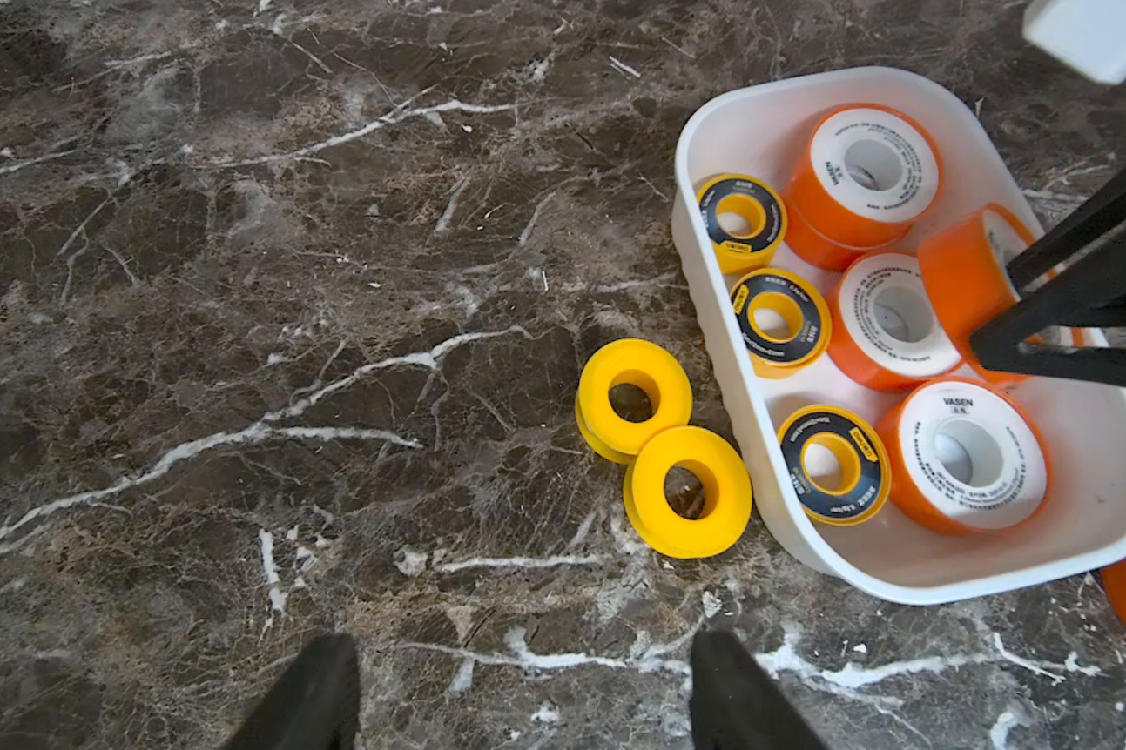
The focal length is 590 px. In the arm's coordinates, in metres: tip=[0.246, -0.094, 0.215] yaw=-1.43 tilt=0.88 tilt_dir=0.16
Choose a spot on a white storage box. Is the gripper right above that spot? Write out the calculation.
White storage box: pixel (683, 169)
Going straight down, the gripper lands at: (528, 619)
Offset right in the image ≈ 0.083 m
Offset up in the image ≈ 0.198 m
Image right, in the arm's axes = (cos(yaw), sin(yaw)) = (cos(-1.43), sin(-1.43)) = (0.140, -0.990)
Image up, in the arm's axes = (-sin(yaw), cos(yaw)) = (0.990, 0.140)
Move = offset right × image right + offset up × image up = 0.083 × (0.140, -0.990) + 0.198 × (0.990, 0.140) = (0.208, -0.054) m
New position = tip + move = (0.246, -0.094) + (0.208, -0.054) = (0.454, -0.148) m
Distance to move = √(0.208² + (-0.054)²) = 0.215 m
Lined up (within 0.02 m)? 0.215 ≥ 0.02, so no
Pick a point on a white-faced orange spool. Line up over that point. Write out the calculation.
White-faced orange spool: pixel (958, 277)
Going straight down, the gripper lands at: (528, 619)
Offset right in the image ≈ 0.176 m
Offset up in the image ≈ 0.120 m
Image right, in the arm's axes = (cos(yaw), sin(yaw)) = (cos(-1.43), sin(-1.43)) = (0.140, -0.990)
Image up, in the arm's axes = (-sin(yaw), cos(yaw)) = (0.990, 0.140)
Move = offset right × image right + offset up × image up = 0.176 × (0.140, -0.990) + 0.120 × (0.990, 0.140) = (0.143, -0.157) m
New position = tip + move = (0.246, -0.094) + (0.143, -0.157) = (0.389, -0.251) m
Distance to move = √(0.143² + (-0.157)²) = 0.212 m
Already lined up (within 0.02 m)? 0.212 ≥ 0.02, so no
